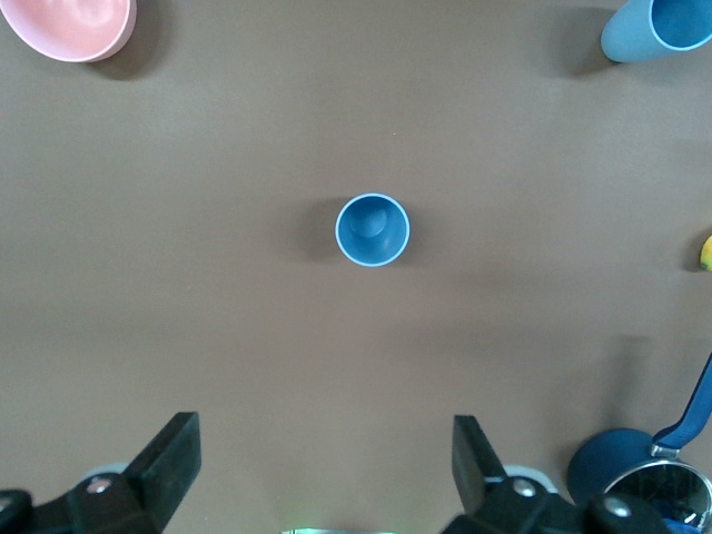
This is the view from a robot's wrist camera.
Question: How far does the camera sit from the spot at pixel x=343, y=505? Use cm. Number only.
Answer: 67.1

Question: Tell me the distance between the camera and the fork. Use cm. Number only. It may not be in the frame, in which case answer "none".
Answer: none

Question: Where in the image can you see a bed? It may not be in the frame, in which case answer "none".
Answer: none

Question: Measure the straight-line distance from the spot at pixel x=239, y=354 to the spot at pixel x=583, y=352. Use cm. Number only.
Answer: 49.0

